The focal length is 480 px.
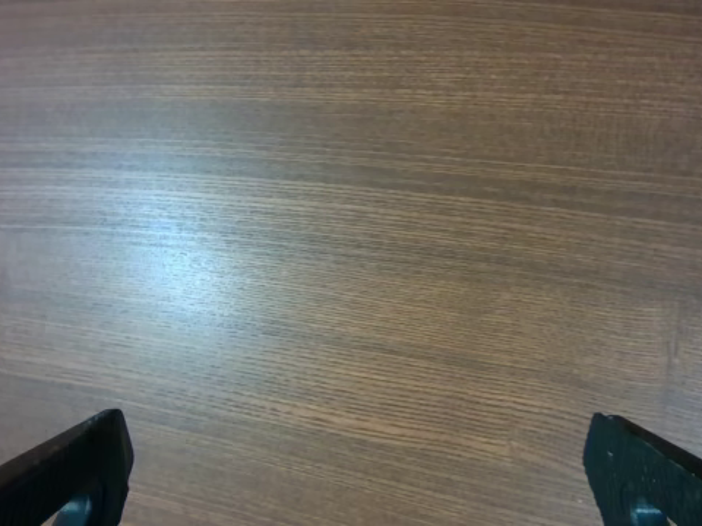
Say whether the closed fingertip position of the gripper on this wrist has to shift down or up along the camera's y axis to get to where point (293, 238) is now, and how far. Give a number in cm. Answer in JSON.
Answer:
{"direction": "up", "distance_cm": 5.0}

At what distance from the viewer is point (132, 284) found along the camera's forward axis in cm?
32.8

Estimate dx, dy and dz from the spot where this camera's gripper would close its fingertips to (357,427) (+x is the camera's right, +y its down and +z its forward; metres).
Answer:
(0.001, 0.063, 0.186)

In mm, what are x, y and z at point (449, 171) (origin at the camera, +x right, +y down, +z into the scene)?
(61, -56, 290)

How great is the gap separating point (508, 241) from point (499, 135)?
0.066 meters

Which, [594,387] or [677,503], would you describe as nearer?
[677,503]

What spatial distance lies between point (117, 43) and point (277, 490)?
1.110ft

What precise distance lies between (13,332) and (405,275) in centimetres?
28.3

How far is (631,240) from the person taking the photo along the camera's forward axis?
26.1 centimetres

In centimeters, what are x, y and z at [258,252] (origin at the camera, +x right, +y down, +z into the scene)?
(-6.0, -0.7, 31.1)

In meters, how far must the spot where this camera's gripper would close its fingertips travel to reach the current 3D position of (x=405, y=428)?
0.192

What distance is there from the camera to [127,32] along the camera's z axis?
1.181ft

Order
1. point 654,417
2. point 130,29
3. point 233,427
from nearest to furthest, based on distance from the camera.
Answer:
point 654,417, point 233,427, point 130,29

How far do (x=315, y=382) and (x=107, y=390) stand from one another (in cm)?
14.5

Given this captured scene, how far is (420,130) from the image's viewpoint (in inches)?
11.71

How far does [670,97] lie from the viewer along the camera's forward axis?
0.266m

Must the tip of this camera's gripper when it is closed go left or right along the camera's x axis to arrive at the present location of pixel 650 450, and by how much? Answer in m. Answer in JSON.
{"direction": "right", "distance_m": 0.045}

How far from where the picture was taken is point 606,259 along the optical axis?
0.262m

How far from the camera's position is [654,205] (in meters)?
0.260

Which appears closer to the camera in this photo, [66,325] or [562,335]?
[562,335]

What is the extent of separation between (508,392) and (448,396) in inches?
1.33

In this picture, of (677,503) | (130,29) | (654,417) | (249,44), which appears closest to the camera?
(677,503)

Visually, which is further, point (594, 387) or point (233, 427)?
point (233, 427)

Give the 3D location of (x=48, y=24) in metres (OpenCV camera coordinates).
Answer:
(-0.238, -0.189, 0.379)

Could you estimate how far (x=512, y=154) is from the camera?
28.3 centimetres

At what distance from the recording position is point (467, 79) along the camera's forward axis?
11.62 inches

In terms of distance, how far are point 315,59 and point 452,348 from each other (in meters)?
0.211
